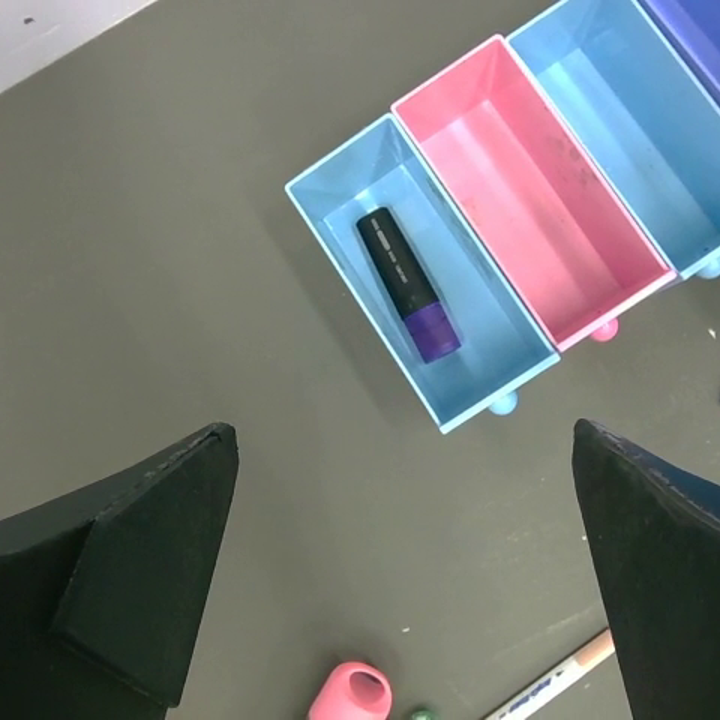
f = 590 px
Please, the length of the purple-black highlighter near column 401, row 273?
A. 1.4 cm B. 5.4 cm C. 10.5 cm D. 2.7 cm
C.
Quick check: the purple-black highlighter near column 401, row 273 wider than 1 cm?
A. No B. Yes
B.
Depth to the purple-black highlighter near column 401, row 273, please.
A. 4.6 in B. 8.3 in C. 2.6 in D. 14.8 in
D.
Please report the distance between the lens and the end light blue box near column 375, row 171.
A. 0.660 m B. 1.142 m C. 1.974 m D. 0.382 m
D.
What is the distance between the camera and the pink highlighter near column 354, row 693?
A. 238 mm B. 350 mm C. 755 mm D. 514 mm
B.
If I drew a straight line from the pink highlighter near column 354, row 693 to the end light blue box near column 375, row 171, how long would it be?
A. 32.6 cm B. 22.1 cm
A.
